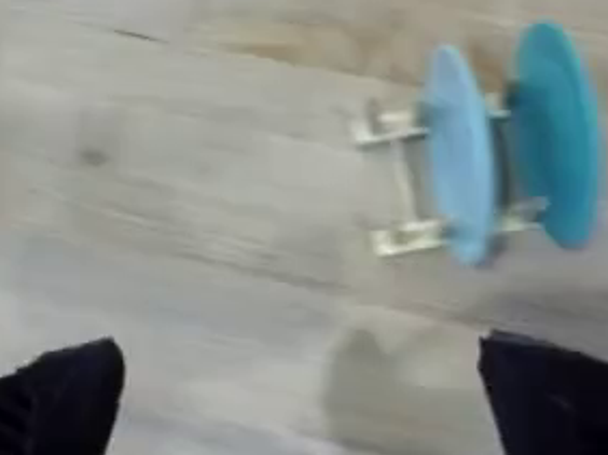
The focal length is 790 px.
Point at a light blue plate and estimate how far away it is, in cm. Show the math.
Position in the image: (456, 111)
Edges: (452, 45), (472, 264)
Size in the image = sqrt((472 - 452)**2 + (264 - 45)**2) = 220 px
Actual size ~ 10.9 cm
Distance = focal length * actual size / size in the image = 790 * 10.9 / 220 = 39.1 cm
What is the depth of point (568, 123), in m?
0.383
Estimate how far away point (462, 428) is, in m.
0.475
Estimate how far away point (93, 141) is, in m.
0.514
